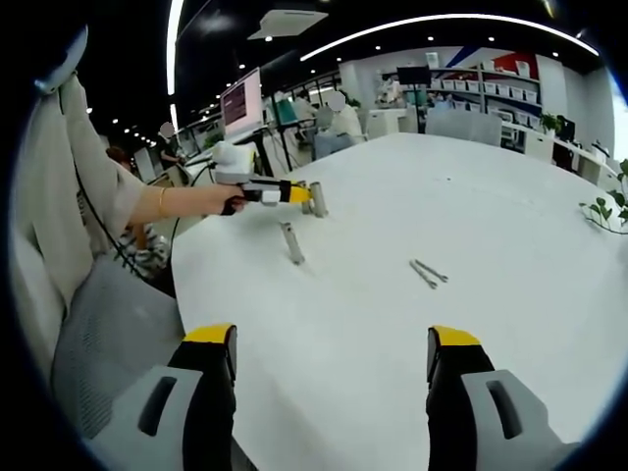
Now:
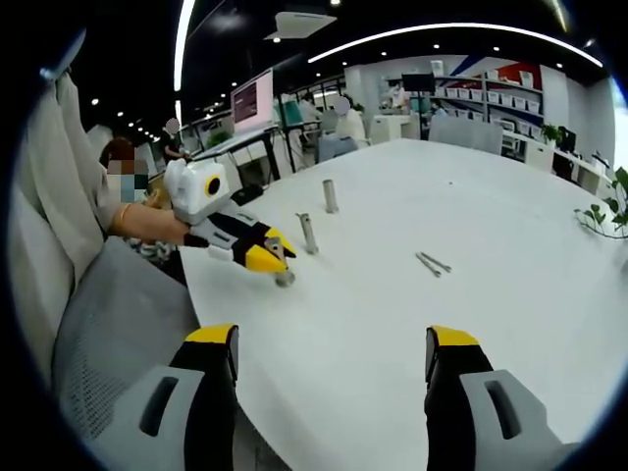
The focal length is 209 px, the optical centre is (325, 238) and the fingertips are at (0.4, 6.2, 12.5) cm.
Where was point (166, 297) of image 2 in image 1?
[156, 313]
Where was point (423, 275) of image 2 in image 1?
[417, 286]
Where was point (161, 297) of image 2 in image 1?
[151, 313]
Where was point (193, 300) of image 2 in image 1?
[182, 315]
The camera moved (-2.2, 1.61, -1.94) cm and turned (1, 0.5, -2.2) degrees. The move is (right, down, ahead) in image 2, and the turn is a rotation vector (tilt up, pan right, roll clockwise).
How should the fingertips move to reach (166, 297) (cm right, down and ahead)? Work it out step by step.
In image 1: (156, 313)
Lens distortion: too large to triangulate
Estimated depth ≈ 23.7 cm
Right of the camera ≈ -23.9 cm
Down from the camera ≈ 8.9 cm
Offset = (right, down, depth) - fingertips = (-23.9, 8.9, 23.7) - (0.4, 6.2, 12.5) = (-24.3, 2.7, 11.2) cm
Would the fingertips close on that exact spot? no
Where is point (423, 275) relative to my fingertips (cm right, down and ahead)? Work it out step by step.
In image 1: (417, 286)
Lens distortion: small
With the camera's turn undone = (417, 286) rotated by (-1, -0.5, 2.2) degrees = (413, 293)
Shift in y = 293 - 275 = 18 px
Pixels from centre = 293 - 238 = 55 px
Depth = (focal length × move down - pixels from centre × move ahead) / shift = (209 × 1.61 - 55 × (-1.94)) / 18 = (336.49 - (-106.7)) / 18 = 443.19 / 18 = 24.6 cm
Right of the camera ≈ 12.7 cm
Down from the camera ≈ 4.8 cm
Offset = (right, down, depth) - fingertips = (12.7, 4.8, 24.6) - (0.4, 6.2, 12.5) = (12.3, -1.4, 12.1) cm
Would the fingertips close on that exact spot? no
